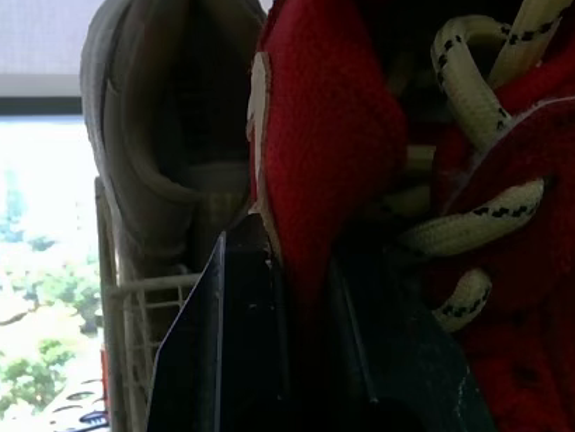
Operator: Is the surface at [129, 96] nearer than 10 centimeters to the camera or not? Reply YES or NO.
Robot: NO
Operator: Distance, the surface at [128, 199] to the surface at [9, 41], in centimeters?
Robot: 72.6 centimeters
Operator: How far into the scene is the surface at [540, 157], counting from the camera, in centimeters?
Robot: 7.4 centimeters
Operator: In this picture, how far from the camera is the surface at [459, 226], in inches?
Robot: 3.0 inches
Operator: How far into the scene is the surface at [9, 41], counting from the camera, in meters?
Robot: 0.766 meters
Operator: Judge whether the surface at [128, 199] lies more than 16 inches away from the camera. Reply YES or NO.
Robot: NO
